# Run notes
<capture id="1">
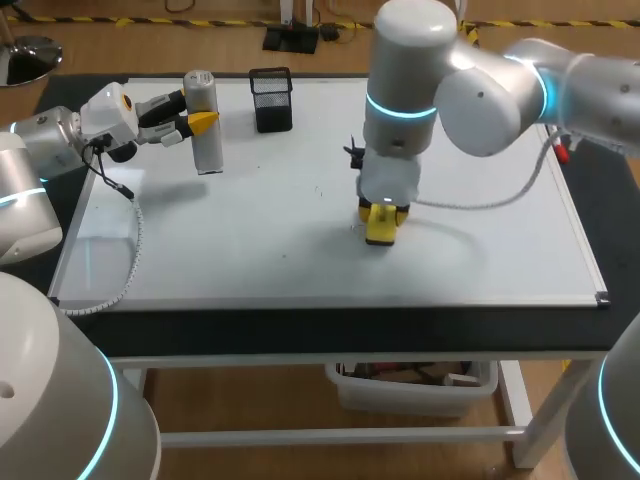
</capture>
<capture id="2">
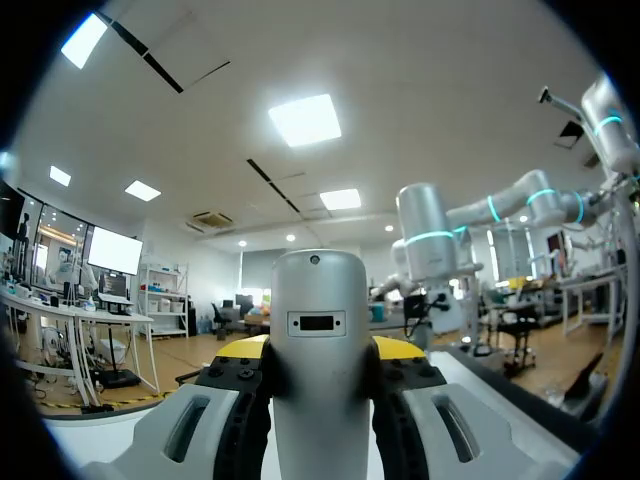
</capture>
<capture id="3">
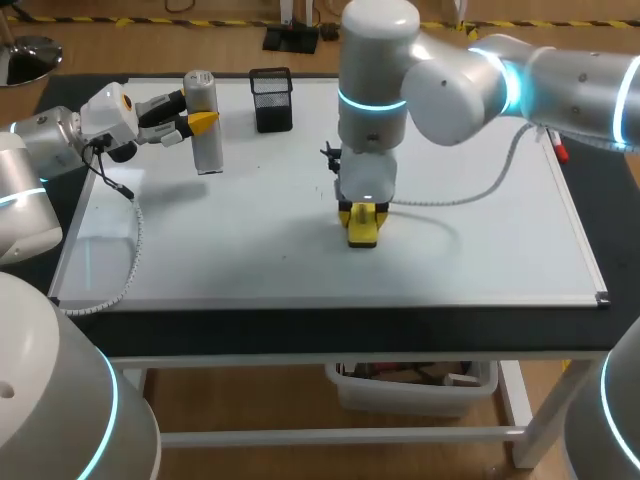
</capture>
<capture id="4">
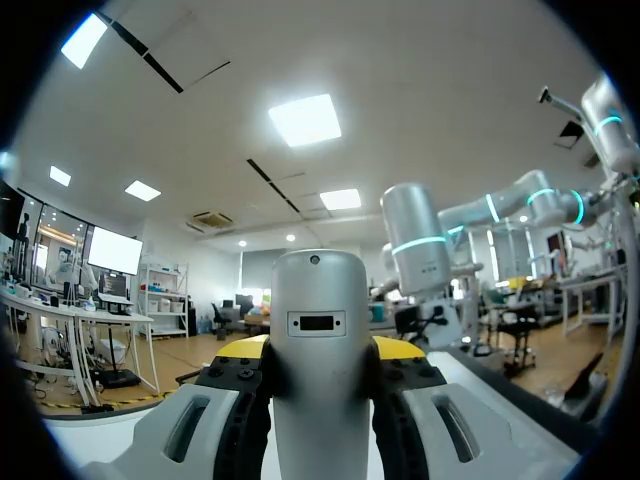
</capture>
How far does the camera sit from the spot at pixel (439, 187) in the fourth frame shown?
3.1 metres

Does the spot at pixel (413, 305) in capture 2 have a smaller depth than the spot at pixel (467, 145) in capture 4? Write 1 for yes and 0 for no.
1

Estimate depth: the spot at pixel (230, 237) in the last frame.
4.9 metres

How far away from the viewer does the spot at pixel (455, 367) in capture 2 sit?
0.4 metres

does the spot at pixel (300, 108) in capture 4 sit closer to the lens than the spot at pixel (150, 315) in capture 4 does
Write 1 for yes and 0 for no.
1

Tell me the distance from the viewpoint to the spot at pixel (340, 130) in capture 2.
2.0 metres

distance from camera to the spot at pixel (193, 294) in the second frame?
4.5 metres

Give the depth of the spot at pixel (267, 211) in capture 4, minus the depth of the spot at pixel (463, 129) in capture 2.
2.1 metres

